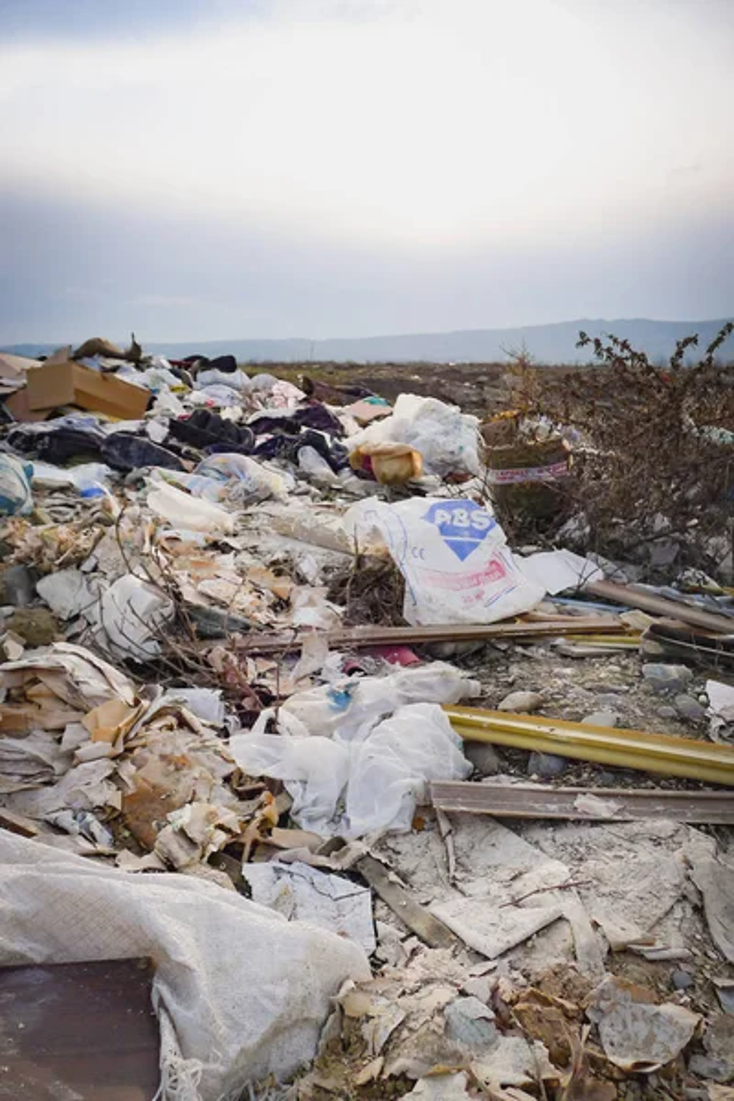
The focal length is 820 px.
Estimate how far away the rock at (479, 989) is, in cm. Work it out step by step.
Edge pixels: (462, 987), (495, 987)
True span ≈ 7.5 cm
Span in pixels = 495 - 462 = 33 px
Depth = focal length * true span / span in pixels = 820 * 7.5 / 33 = 186.4 cm
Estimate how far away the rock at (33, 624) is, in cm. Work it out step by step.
Edge pixels: (8, 627), (58, 627)
True span ≈ 20.8 cm
Span in pixels = 58 - 8 = 50 px
Depth = focal length * true span / span in pixels = 820 * 20.8 / 50 = 341.1 cm
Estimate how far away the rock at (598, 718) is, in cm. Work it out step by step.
Edge pixels: (582, 718), (618, 720)
True span ≈ 13.2 cm
Span in pixels = sqrt((618 - 582)^2 + (720 - 718)^2) = 36 px
Depth = focal length * true span / span in pixels = 820 * 13.2 / 36 = 300.7 cm
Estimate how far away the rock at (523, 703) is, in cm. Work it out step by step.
Edge pixels: (499, 702), (543, 703)
True span ≈ 16.5 cm
Span in pixels = sqrt((543 - 499)^2 + (703 - 702)^2) = 44 px
Depth = focal length * true span / span in pixels = 820 * 16.5 / 44 = 307.5 cm
